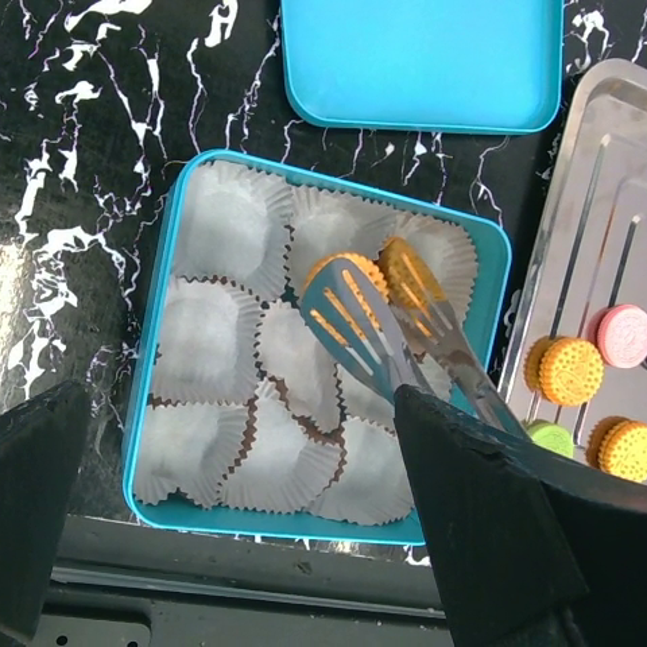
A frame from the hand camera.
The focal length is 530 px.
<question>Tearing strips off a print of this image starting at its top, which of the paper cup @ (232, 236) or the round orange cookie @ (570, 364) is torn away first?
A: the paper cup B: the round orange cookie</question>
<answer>A: the paper cup</answer>
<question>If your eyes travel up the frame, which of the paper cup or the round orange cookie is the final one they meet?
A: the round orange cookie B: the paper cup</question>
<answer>B: the paper cup</answer>
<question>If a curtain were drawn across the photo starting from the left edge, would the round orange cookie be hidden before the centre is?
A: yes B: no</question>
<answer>B: no</answer>
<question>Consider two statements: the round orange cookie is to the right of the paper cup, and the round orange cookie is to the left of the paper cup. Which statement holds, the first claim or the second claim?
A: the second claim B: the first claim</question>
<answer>B: the first claim</answer>
